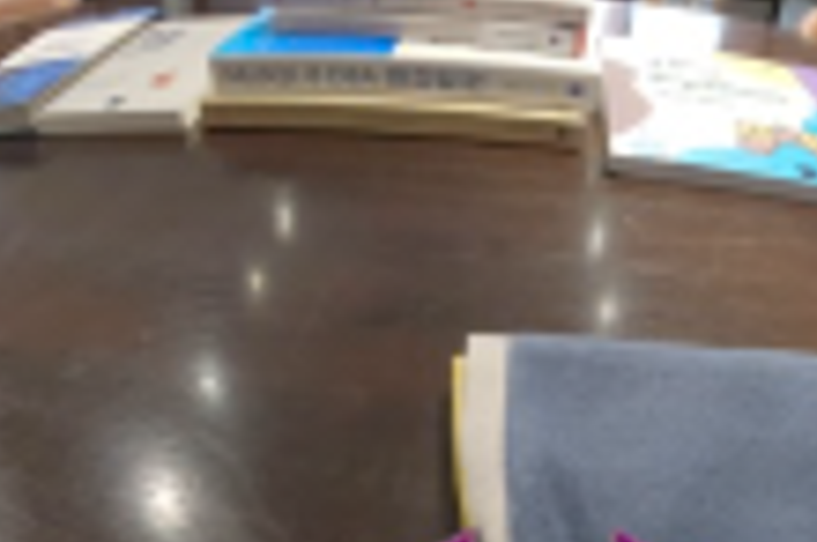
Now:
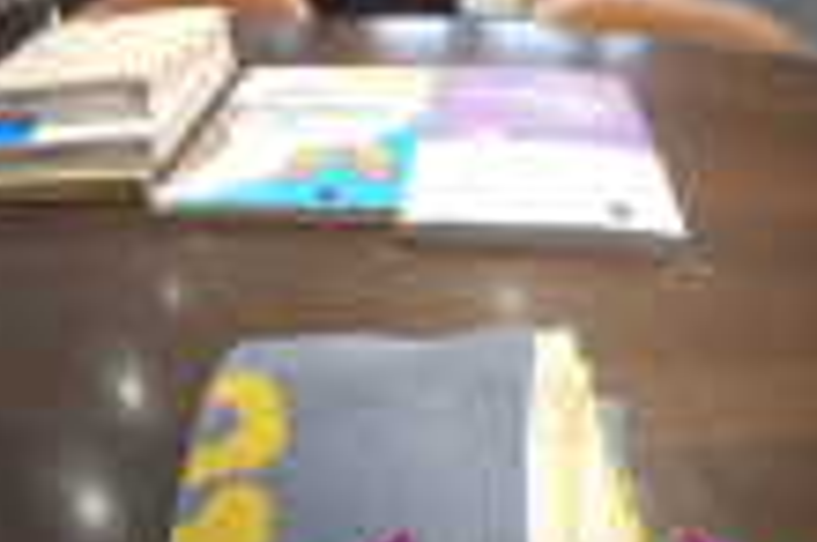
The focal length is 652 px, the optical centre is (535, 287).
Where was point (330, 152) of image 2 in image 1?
[772, 130]
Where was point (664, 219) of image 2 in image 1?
out of view
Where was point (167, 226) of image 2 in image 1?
[624, 182]
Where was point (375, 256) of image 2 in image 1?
out of view
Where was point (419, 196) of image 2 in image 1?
out of view
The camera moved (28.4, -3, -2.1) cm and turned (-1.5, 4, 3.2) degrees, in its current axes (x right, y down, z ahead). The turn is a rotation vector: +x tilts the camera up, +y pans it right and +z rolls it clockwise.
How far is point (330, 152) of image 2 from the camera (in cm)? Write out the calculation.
Same point in image 1: (772, 130)
Lens distortion: too large to triangulate
Depth by eye ~ 46.5 cm
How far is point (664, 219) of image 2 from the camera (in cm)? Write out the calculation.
Same point in image 1: out of view, so can't triangulate
Depth by eye ~ 43.5 cm
